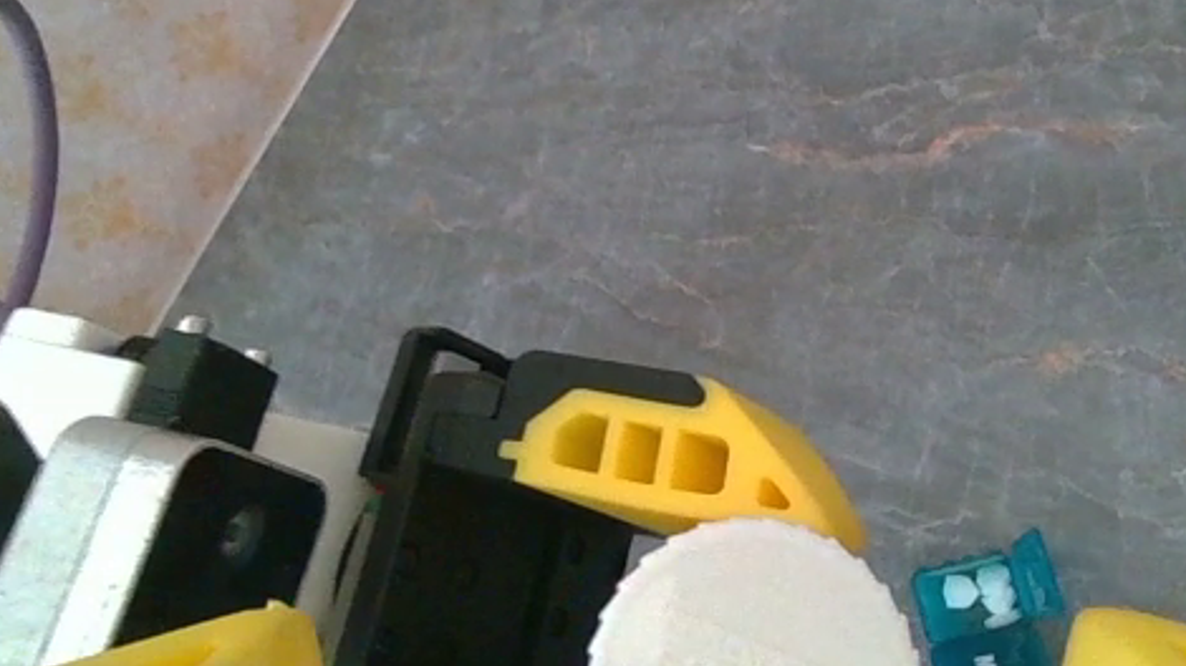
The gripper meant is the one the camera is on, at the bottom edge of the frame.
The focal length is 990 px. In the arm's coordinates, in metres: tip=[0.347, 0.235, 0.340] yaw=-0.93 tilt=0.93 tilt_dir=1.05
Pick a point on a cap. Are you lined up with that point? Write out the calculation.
Cap: at (755, 664)
Spot straight below the gripper: (807, 659)
Gap right in the image ≈ -0.006 m
Gap up in the image ≈ -0.001 m
Image right, in the arm's axes = (cos(yaw), sin(yaw)) = (cos(-0.93), sin(-0.93)) = (0.598, -0.802)
Image up, in the arm's axes = (-sin(yaw), cos(yaw)) = (0.802, 0.598)
Move = gap right × image right + gap up × image up = -0.006 × (0.598, -0.802) + (-0.001) × (0.802, 0.598) = (-0.004, 0.004) m
Target = tip + move = (0.347, 0.235) + (-0.004, 0.004) = (0.343, 0.239) m
Length of the move = √((-0.004)² + 0.004²) = 0.006 m
Lined up (within 0.02 m)? 0.006 < 0.02, so yes
